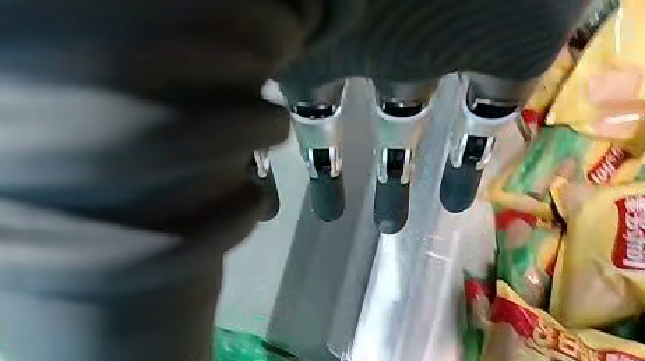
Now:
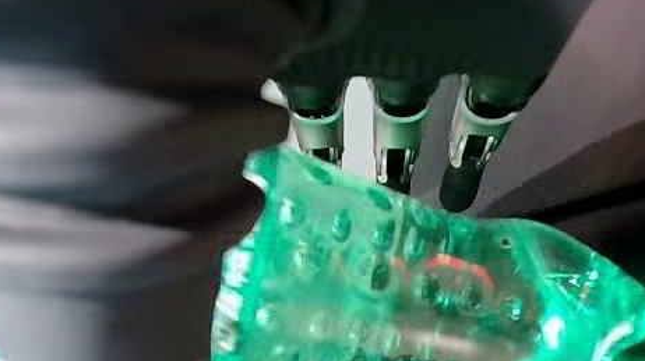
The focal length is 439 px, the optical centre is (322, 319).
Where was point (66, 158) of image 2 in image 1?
on the gripper
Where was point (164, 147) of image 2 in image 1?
on the gripper
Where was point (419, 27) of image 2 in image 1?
on the gripper
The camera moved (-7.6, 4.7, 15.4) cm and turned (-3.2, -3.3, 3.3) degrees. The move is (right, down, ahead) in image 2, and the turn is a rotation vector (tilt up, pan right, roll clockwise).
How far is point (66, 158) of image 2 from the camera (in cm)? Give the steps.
Same point in image 1: it moves with the camera, so can't triangulate
Estimated depth ≈ 4.2 cm
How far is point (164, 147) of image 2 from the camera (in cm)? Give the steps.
Same point in image 1: it moves with the camera, so can't triangulate
Estimated depth ≈ 4.5 cm
